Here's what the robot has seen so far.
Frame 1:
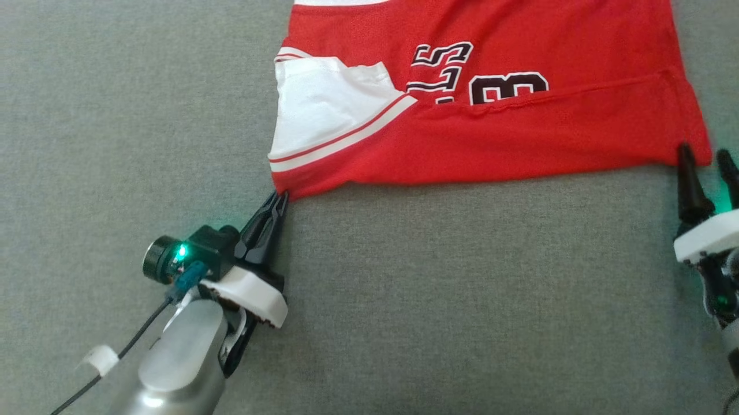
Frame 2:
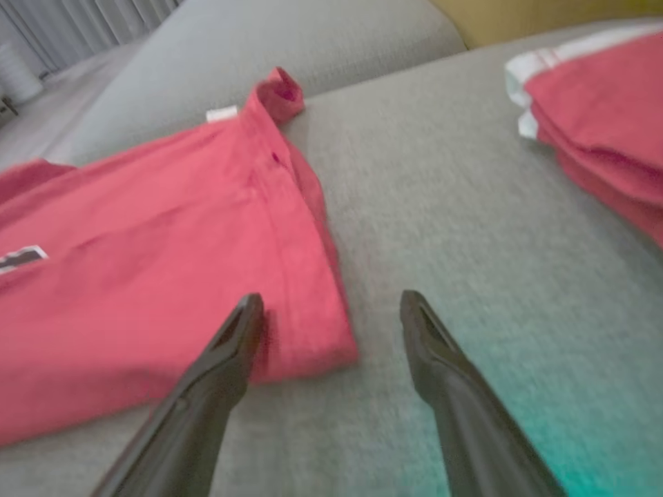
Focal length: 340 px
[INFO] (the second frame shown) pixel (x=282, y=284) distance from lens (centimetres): 11.4
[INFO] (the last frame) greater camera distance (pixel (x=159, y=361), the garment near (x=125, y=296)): garment near (x=125, y=296)
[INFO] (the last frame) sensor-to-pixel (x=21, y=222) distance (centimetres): 20.8
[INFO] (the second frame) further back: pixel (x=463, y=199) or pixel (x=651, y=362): pixel (x=463, y=199)
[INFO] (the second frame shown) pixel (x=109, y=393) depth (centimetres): 10.4
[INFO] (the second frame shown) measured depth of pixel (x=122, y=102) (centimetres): 45.3
